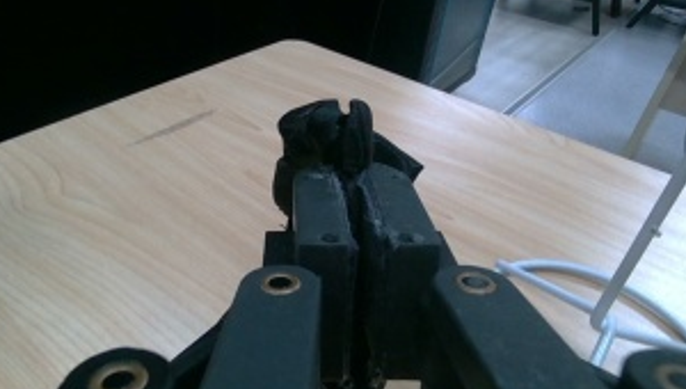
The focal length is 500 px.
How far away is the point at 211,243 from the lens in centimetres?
30.6

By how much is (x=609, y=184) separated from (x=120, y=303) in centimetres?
37.2

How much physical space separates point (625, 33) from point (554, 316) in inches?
125.12

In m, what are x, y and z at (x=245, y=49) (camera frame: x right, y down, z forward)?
(-0.286, -0.427, 1.431)

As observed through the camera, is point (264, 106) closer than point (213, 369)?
No

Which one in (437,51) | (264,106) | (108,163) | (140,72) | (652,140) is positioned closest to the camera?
(108,163)

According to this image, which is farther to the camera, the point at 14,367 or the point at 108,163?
the point at 108,163

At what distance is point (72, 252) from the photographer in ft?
0.938

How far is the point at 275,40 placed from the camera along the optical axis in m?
1.463

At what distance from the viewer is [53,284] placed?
0.265 m

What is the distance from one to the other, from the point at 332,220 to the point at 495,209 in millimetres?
305

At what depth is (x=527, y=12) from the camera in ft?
10.070

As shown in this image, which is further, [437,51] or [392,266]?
[437,51]

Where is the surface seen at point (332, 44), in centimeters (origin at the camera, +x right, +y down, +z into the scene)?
(-3.1, -43.0, 141.6)

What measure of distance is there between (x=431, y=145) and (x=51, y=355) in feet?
1.042

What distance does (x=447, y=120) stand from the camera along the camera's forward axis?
18.55 inches

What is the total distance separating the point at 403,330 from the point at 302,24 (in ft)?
4.805

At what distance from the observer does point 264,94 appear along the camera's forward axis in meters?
0.471

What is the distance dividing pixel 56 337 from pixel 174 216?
105 millimetres

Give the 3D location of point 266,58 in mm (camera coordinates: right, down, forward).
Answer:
(-85, -151, 542)

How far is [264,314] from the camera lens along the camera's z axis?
0.209ft

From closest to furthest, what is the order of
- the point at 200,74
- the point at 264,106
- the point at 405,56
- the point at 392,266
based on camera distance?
the point at 392,266, the point at 264,106, the point at 200,74, the point at 405,56

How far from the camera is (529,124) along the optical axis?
0.481 metres
